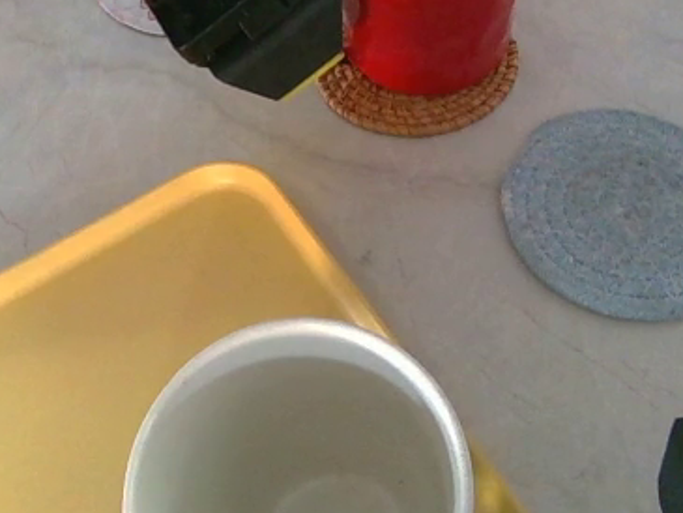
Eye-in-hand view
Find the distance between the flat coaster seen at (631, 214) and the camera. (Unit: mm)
324mm

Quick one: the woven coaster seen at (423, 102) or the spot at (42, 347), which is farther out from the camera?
The woven coaster seen at (423, 102)

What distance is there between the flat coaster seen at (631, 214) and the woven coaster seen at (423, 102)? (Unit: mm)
111mm

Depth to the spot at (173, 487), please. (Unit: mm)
197mm

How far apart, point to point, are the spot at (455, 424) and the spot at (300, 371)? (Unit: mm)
48mm

